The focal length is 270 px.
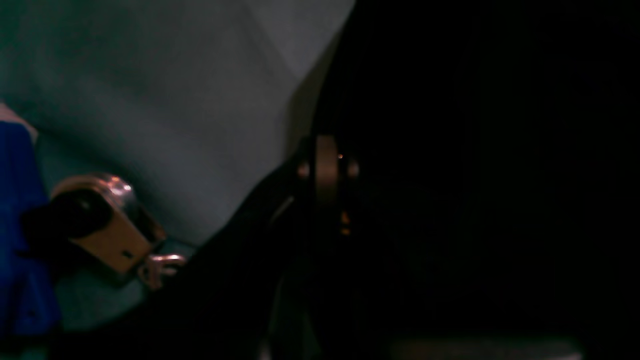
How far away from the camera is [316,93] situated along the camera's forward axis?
0.398 feet

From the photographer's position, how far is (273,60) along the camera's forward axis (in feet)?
0.404

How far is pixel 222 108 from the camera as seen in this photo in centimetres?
12.7

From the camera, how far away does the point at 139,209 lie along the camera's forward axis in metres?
0.127

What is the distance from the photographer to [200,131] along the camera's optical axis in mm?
128

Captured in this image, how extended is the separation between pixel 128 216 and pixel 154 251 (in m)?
0.020

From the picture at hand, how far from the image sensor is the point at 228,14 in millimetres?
124

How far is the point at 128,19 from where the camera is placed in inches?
5.09

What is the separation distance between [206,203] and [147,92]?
61 mm

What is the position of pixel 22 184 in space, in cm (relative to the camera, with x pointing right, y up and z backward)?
(-13.7, -0.1, -12.0)

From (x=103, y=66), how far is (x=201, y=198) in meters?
0.081

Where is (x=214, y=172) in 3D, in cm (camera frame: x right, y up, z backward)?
(-5.3, 0.5, -12.9)

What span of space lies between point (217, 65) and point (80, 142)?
0.081 meters

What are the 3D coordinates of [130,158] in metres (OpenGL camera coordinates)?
(-0.095, 0.012, -0.132)

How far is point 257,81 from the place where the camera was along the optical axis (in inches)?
4.90

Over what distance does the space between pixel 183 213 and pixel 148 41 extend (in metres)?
0.084

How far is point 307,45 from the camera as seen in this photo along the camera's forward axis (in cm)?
12.1

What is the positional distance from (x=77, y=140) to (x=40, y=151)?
0.067 ft
